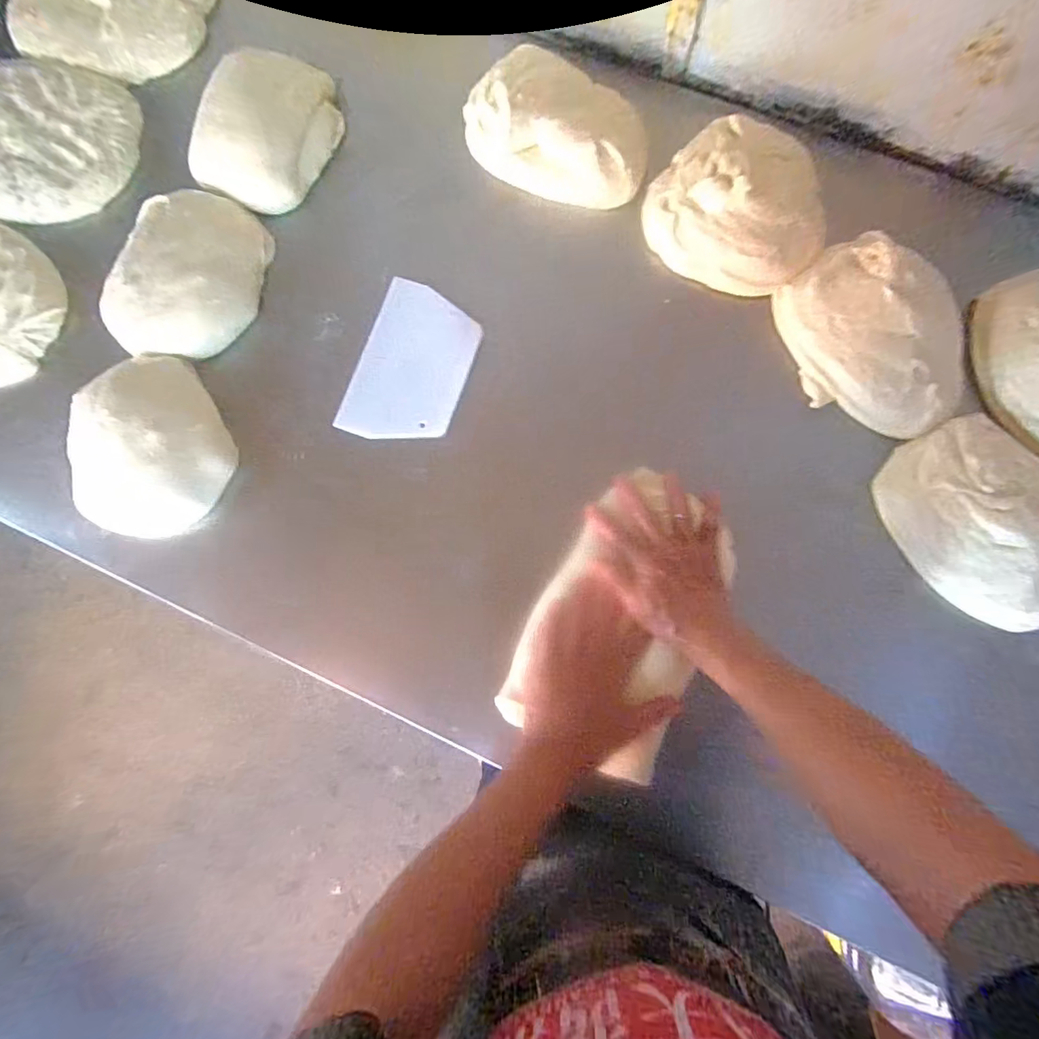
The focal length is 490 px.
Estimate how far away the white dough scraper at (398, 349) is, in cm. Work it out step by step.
Opposite edges: (430, 287), (367, 440)
Actual span ≈ 18.8 cm
Span in pixels = √((430 - 367)² + (440 - 287)²) = 165 px
Depth = focal length · actual span / span in pixels = 490 · 18.8 / 165 = 55.8 cm
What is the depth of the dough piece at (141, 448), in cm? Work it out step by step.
Opposite edges: (152, 355), (152, 540)
Actual span ≈ 20.2 cm
Span in pixels = 540 - 355 = 185 px
Depth = focal length · actual span / span in pixels = 490 · 20.2 / 185 = 53.5 cm
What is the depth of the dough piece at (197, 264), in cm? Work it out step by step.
Opposite edges: (106, 277), (266, 276)
Actual span ≈ 18.4 cm
Span in pixels = √((266 - 106)² + (277 - 276)²) = 160 px
Depth = focal length · actual span / span in pixels = 490 · 18.4 / 160 = 56.4 cm
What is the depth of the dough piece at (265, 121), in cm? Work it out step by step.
Opposite edges: (301, 59), (232, 199)
Actual span ≈ 18.4 cm
Span in pixels = √((301 - 232)² + (199 - 59)²) = 156 px
Depth = focal length · actual span / span in pixels = 490 · 18.4 / 156 = 57.8 cm
